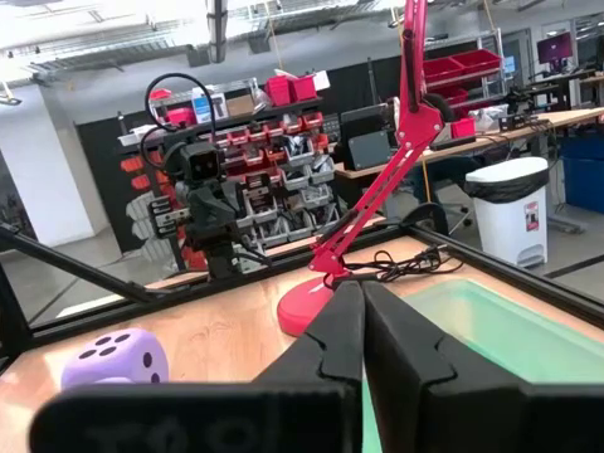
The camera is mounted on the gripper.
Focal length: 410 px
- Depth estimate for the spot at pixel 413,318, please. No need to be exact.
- ~8cm
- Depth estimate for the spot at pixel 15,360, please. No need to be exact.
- ~68cm
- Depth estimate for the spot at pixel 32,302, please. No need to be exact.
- ~360cm
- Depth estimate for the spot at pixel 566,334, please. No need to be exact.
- ~37cm
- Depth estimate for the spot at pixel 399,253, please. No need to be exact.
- ~72cm
